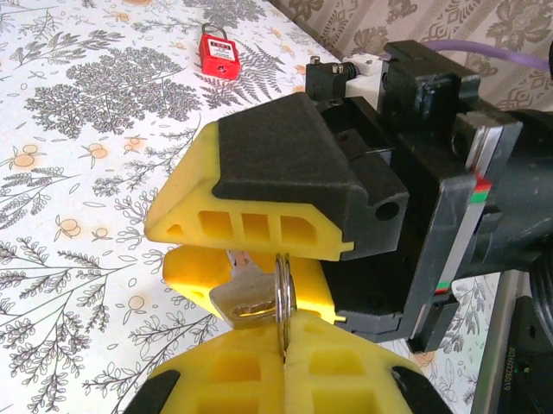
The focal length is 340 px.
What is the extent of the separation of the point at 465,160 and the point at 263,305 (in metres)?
0.061

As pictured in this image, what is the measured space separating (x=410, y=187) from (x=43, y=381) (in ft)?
0.664

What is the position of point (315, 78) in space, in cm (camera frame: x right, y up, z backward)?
(1.9, 6.7, -17.3)

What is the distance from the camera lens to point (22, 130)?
0.244m

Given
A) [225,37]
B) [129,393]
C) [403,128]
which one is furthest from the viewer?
[225,37]

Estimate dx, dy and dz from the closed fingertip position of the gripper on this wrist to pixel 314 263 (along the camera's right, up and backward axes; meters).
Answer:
(0.011, 0.014, -0.029)

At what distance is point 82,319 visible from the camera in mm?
195

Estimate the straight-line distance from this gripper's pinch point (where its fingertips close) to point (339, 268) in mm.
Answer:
35

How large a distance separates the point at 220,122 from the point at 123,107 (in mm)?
231

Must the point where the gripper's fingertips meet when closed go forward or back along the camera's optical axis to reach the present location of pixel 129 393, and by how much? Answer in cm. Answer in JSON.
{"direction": "forward", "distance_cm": 9.1}

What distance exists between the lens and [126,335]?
19.9cm

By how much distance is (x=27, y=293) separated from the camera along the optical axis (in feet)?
0.626

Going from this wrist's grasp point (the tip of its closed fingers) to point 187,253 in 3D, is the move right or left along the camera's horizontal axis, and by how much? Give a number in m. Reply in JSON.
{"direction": "left", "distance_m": 0.037}

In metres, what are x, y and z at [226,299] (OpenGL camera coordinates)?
(-0.014, -0.025, -0.091)

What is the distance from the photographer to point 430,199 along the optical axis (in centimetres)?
7.9

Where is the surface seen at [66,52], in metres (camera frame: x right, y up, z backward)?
(-0.194, 0.141, -0.302)

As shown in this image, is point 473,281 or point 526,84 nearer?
point 473,281

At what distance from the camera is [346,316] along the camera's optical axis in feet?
0.352

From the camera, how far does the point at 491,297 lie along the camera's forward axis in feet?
1.146

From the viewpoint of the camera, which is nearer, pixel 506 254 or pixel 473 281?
pixel 506 254

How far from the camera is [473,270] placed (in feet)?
0.339

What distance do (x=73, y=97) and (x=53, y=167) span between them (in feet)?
0.250

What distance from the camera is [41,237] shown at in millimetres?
210

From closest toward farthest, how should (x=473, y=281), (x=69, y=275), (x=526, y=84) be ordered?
1. (x=69, y=275)
2. (x=473, y=281)
3. (x=526, y=84)

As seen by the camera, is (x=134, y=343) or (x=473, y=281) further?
(x=473, y=281)

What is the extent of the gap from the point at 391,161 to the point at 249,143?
0.041m

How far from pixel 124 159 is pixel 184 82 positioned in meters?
0.122
